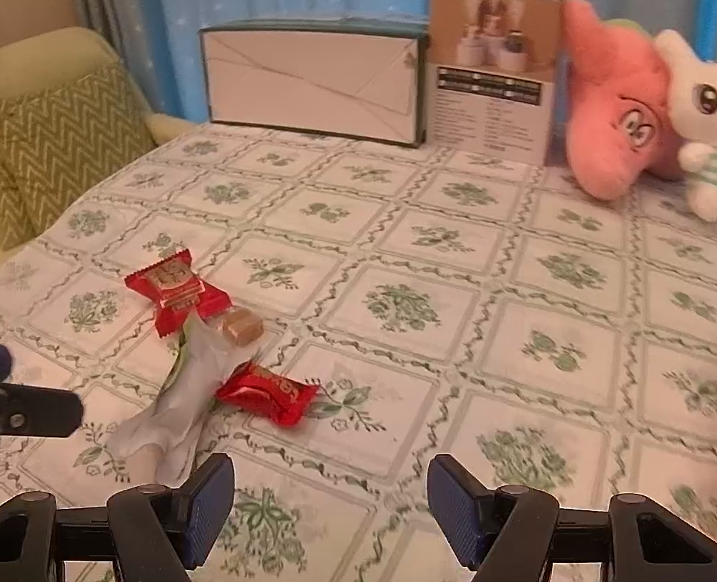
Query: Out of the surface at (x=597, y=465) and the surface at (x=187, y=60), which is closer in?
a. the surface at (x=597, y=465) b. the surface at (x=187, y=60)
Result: a
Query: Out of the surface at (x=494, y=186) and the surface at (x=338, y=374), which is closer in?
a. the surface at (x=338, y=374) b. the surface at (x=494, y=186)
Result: a
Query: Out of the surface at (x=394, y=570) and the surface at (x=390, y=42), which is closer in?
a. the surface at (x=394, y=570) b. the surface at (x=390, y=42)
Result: a
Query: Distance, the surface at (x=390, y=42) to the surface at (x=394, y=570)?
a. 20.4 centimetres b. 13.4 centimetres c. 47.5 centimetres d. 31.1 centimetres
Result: c
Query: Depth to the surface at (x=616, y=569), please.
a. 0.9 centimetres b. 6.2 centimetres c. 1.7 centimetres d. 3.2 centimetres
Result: b
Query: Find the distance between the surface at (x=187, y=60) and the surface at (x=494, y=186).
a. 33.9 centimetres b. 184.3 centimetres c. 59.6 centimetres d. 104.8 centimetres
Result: d
